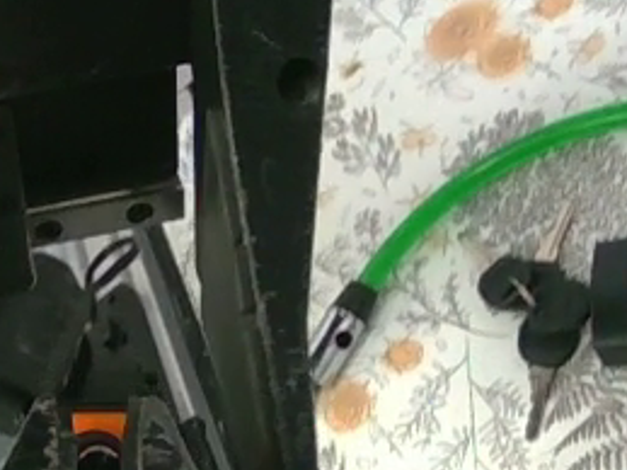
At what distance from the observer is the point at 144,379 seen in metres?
0.61

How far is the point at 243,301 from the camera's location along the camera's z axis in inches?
6.59

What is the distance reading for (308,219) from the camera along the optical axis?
170 millimetres

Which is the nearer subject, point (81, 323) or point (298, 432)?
point (298, 432)

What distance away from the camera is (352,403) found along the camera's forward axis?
555 mm

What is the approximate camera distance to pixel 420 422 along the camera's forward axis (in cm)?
52.7

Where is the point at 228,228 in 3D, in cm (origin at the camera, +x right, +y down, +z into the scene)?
(-1.4, -0.1, 17.0)

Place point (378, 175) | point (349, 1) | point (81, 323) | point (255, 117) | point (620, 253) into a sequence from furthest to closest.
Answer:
point (349, 1) > point (378, 175) > point (81, 323) > point (620, 253) > point (255, 117)

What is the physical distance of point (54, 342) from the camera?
0.53 m

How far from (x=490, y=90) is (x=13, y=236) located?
1.482 ft

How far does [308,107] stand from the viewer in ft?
0.56

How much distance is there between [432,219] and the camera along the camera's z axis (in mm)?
580

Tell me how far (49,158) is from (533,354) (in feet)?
1.14

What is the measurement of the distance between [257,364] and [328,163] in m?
0.50

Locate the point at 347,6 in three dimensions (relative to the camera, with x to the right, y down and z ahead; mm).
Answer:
(20, -154, 731)

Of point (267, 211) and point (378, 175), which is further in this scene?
point (378, 175)

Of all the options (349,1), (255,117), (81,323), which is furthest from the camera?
(349,1)

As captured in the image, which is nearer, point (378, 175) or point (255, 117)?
point (255, 117)

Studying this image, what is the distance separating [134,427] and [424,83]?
548 millimetres

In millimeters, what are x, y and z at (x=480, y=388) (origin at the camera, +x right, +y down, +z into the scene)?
(77, 74, 520)

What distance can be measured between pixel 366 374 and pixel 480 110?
0.16m

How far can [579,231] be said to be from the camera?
53.8cm

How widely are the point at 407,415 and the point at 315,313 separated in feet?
0.30
